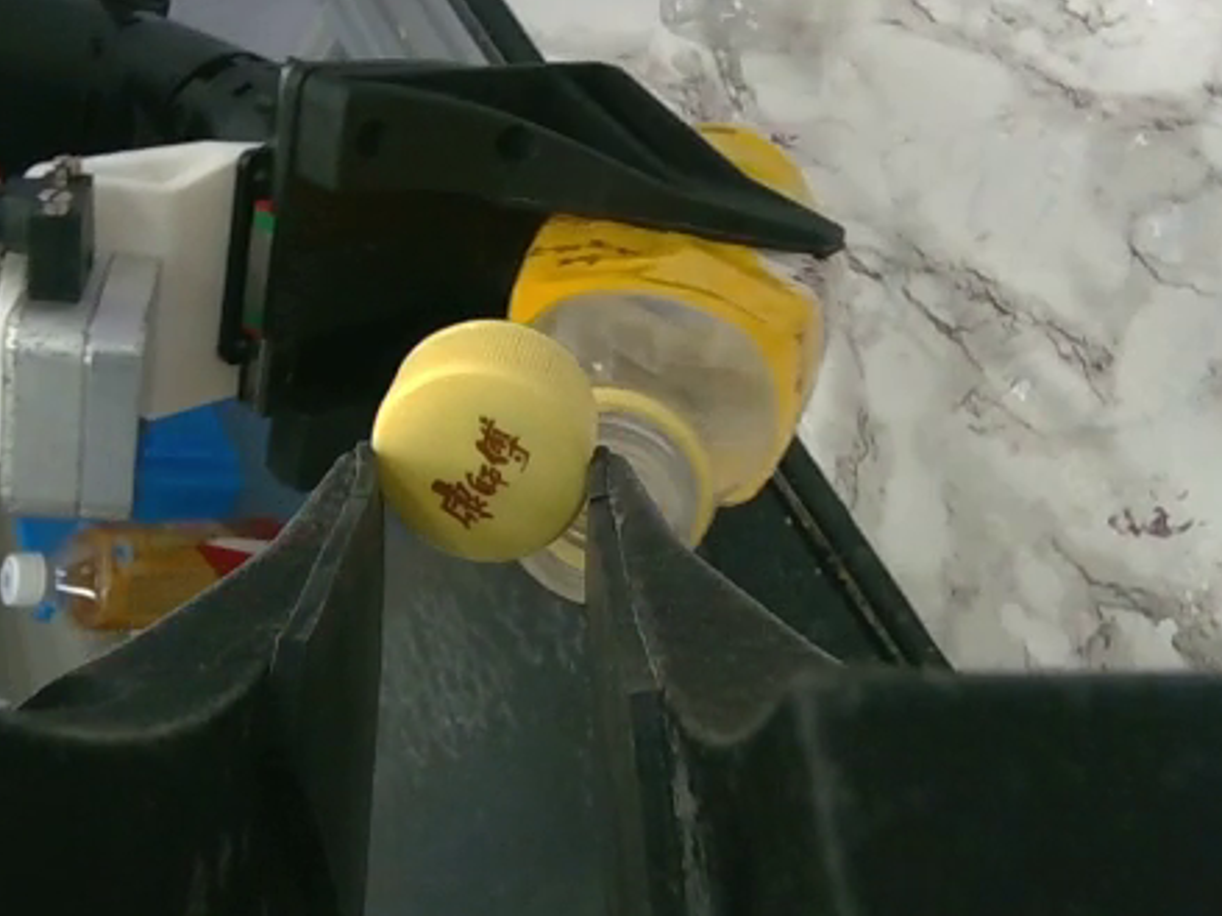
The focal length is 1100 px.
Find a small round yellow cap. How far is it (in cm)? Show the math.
Location: (488, 413)
Opposite edges: (484, 321), (484, 561)
Size in the image = 561 - 321 = 240 px
Real size ≈ 3.2 cm
Depth = focal length * real size / size in the image = 1100 * 3.2 / 240 = 14.7 cm
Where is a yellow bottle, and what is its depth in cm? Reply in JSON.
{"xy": [691, 338], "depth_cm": 22.2}
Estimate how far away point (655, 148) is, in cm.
26.4
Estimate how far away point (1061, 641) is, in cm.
38.1
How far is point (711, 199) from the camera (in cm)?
24.3
